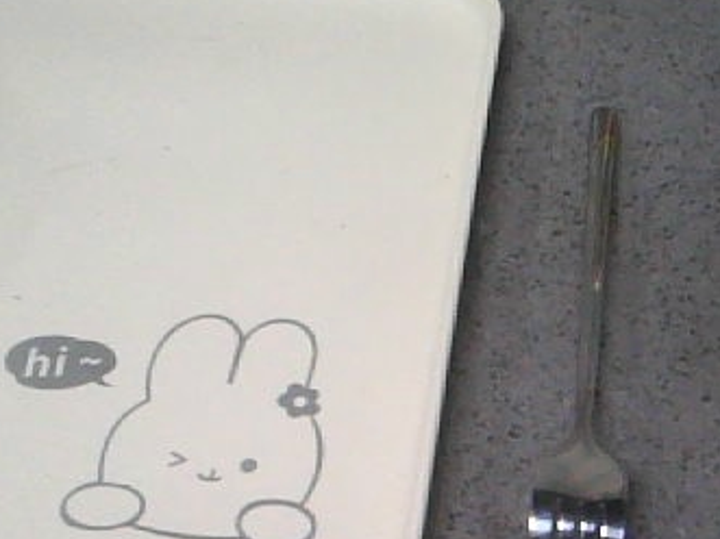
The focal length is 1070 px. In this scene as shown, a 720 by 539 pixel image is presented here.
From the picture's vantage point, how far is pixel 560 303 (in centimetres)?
31.6

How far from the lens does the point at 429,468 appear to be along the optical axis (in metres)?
0.272

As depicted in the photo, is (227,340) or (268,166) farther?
(268,166)

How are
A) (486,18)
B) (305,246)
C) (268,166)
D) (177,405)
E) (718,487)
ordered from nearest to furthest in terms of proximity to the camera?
(718,487) → (177,405) → (305,246) → (268,166) → (486,18)

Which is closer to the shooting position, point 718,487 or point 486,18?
point 718,487

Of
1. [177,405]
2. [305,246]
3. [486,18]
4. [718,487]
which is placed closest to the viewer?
[718,487]

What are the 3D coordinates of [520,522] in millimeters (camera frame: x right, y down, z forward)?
(42, 66, 274)

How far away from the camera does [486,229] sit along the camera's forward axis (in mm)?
336

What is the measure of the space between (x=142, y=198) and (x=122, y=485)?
103mm

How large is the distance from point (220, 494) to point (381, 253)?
9.0 centimetres

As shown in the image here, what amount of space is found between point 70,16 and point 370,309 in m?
0.179

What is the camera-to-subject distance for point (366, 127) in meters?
0.365

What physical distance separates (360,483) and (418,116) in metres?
0.139

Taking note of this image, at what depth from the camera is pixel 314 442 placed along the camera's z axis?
292 mm

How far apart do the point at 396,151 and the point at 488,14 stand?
0.066m

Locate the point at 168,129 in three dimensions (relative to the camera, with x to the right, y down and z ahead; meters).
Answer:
(-0.064, -0.047, 0.372)

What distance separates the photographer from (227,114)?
375mm

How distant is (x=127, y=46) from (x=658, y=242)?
0.666 ft

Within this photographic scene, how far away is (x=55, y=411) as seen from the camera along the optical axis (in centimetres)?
30.6

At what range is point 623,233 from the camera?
1.083 feet

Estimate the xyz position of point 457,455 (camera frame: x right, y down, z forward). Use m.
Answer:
(0.026, 0.050, 0.287)

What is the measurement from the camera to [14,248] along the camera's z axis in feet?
1.127

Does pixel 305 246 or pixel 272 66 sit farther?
pixel 272 66
